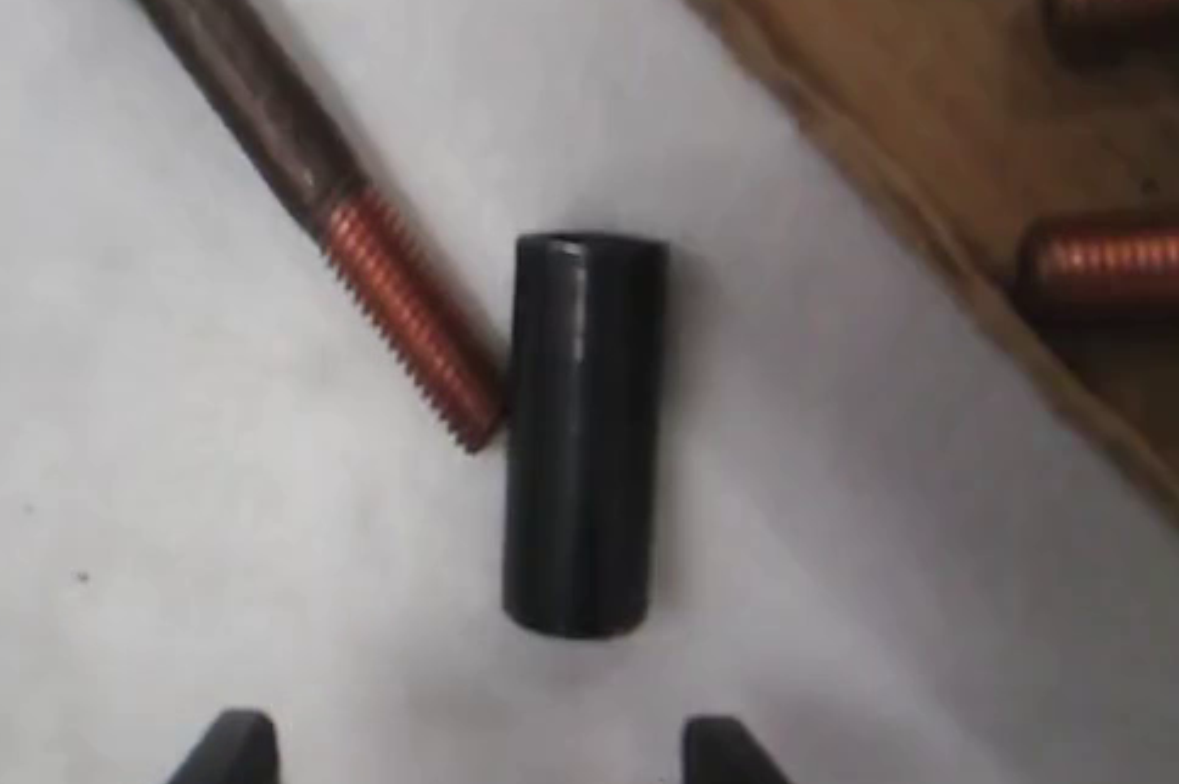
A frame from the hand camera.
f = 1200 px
The photo places the black sleeve at a depth of 0.125 metres.
For the black sleeve, the width is 0.016 metres.
The maximum extent of the black sleeve is roughly 0.042 metres.
Seen from the camera, the brown bolt lies at a depth of 0.132 metres.
The 3D distance between the black sleeve located at x=585, y=427 and the brown bolt located at x=281, y=149 comes to 0.046 metres.
